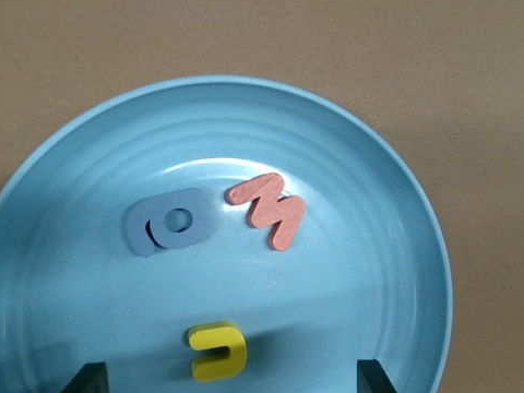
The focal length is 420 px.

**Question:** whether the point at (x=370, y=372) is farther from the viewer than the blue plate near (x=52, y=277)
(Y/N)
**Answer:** N

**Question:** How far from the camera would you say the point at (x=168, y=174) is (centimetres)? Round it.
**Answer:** approx. 18 centimeters

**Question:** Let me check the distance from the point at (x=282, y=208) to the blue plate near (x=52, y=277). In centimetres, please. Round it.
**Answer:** approx. 10 centimeters

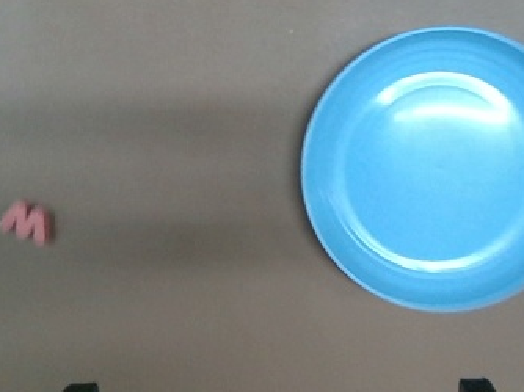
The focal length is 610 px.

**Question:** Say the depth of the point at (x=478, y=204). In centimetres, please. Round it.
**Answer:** approx. 42 centimeters

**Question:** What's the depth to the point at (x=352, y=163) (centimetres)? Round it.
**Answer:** approx. 43 centimeters

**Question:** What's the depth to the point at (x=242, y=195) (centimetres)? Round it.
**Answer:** approx. 45 centimeters

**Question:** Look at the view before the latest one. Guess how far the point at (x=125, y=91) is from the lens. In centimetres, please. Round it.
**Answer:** approx. 18 centimeters

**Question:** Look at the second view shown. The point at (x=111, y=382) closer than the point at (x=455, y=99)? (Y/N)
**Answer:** N

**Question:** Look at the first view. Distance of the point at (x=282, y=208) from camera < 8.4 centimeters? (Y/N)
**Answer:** N

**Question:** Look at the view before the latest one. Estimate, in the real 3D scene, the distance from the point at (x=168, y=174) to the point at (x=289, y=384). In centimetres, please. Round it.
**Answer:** approx. 11 centimeters

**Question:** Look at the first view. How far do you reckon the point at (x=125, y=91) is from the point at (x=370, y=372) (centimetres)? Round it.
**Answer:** approx. 14 centimeters

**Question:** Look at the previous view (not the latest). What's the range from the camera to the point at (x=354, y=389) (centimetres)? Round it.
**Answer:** approx. 19 centimeters

